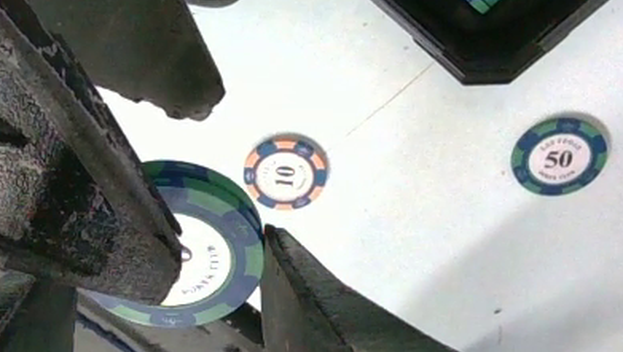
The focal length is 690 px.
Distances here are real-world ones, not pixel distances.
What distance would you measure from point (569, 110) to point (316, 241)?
0.132 m

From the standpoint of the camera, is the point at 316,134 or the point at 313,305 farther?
the point at 316,134

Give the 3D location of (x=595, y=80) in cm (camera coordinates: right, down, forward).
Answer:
(11.9, -4.2, 32.4)

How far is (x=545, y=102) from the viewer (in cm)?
32.9

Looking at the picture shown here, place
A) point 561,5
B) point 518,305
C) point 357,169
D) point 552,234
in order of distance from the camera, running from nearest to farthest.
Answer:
point 561,5
point 357,169
point 552,234
point 518,305

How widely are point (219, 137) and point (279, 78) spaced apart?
0.139 ft

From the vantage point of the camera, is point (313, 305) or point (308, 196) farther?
point (308, 196)

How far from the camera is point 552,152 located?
13.38 inches

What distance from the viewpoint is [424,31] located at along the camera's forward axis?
25.6 centimetres

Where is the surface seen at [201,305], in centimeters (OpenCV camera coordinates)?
(-2.4, 2.8, 14.5)

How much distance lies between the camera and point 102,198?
100mm

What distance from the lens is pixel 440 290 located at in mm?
385

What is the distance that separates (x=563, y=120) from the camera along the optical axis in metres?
0.332

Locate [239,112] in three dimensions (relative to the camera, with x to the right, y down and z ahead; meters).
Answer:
(-0.035, -0.030, 0.326)

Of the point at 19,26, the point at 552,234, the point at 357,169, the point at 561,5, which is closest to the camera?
the point at 19,26

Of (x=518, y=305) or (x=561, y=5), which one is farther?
(x=518, y=305)

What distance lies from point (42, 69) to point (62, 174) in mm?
17

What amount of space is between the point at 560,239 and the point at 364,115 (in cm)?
12.0

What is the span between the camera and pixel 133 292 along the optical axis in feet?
0.379

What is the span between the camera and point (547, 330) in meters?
0.400

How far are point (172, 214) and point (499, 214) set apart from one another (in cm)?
25.9

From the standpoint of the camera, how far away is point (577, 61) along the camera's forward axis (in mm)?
319

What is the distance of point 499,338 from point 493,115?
0.454ft
